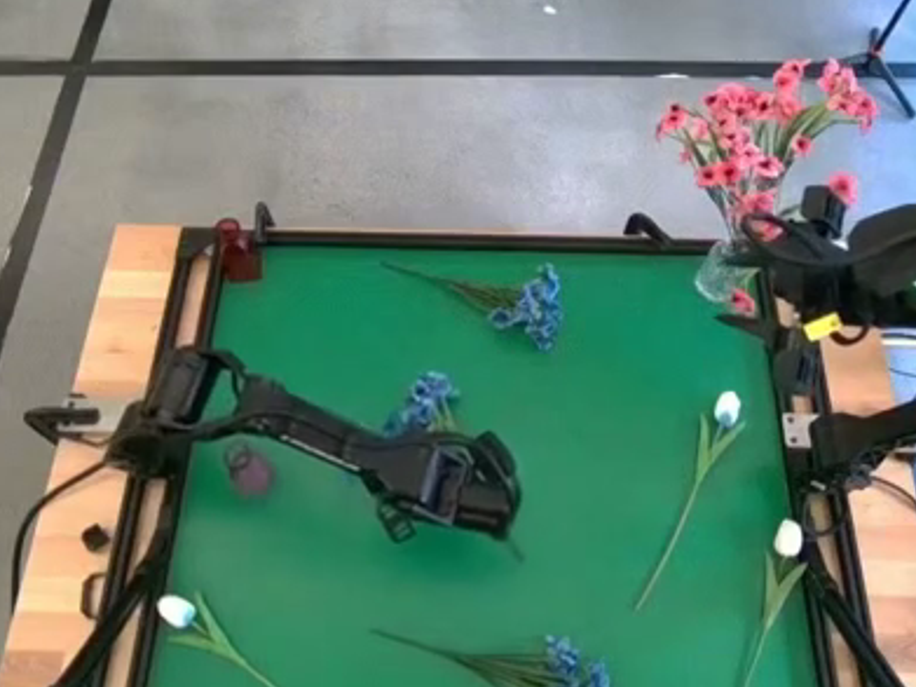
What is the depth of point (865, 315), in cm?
60.0
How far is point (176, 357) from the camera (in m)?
0.715
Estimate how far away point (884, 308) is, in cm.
59.0
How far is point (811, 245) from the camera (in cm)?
58.0
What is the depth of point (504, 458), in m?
0.932
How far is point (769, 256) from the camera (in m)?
0.680
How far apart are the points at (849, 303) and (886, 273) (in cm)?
8.5
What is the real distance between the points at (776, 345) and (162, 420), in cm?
56.3
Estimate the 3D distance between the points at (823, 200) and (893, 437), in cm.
36.4
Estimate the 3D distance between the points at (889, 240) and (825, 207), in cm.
12.2
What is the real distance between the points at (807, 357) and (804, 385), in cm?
2.4
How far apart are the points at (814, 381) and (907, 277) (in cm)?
14.6
